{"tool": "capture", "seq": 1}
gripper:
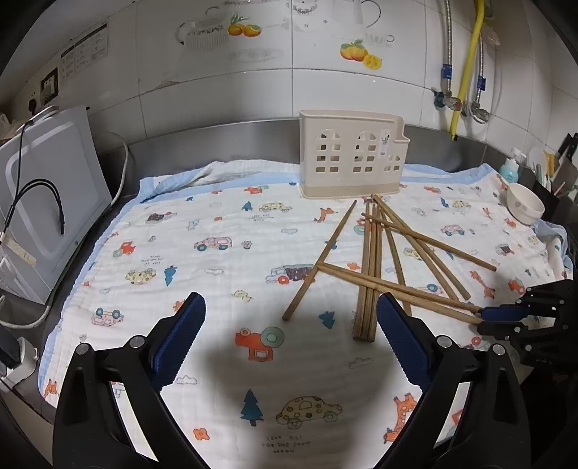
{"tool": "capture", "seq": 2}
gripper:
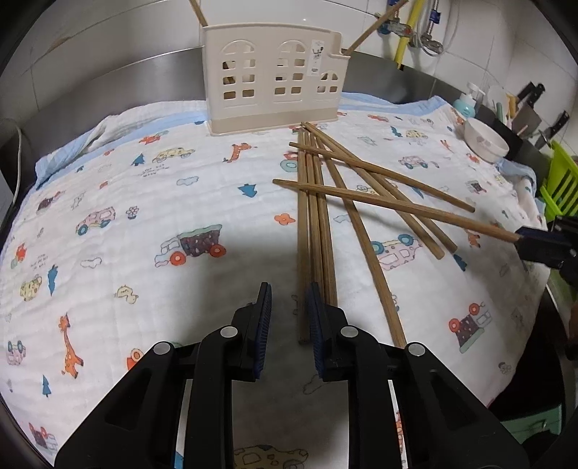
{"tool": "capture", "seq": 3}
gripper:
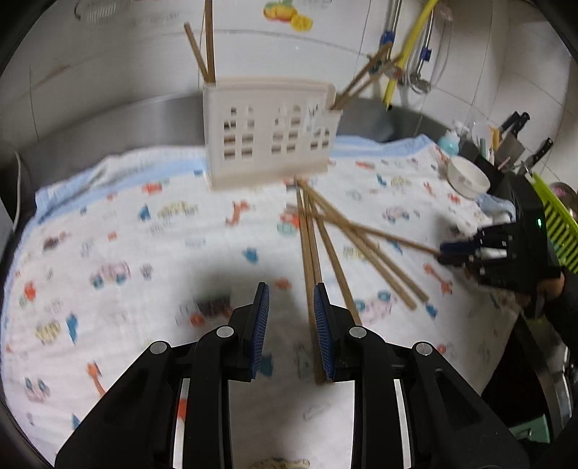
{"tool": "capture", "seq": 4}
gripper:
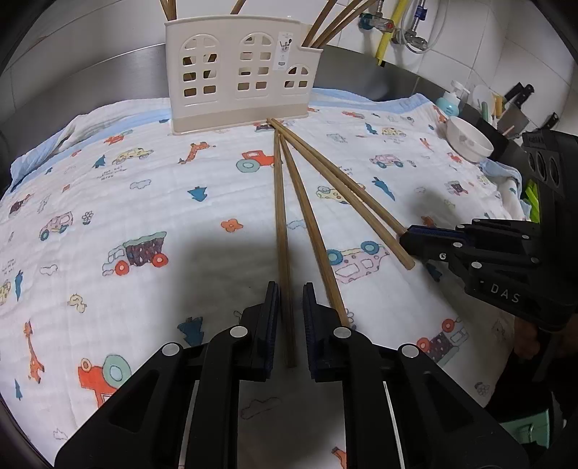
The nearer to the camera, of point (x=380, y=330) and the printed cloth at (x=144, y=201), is point (x=380, y=330).
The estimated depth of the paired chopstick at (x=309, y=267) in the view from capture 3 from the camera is 8.6 inches.
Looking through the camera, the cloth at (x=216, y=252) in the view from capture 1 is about 10.7 inches away.
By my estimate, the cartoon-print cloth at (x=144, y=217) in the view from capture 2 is 6.2 inches from the camera.
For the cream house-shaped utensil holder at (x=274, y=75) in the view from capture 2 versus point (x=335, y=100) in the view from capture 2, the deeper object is point (x=335, y=100) in the view from capture 2.
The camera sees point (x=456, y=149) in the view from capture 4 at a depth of 14.1 inches.
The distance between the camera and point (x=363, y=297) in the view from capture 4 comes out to 5.2 inches.
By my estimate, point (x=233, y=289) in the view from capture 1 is 9.0 inches from the camera.
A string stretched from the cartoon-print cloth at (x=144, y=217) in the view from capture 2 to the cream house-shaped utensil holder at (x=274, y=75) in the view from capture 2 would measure 8.1 inches.
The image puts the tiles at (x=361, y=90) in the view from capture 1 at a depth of 15.6 inches.
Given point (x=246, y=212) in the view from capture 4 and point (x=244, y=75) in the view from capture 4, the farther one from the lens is point (x=244, y=75) in the view from capture 4.
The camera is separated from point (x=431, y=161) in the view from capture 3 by 19.2 inches.
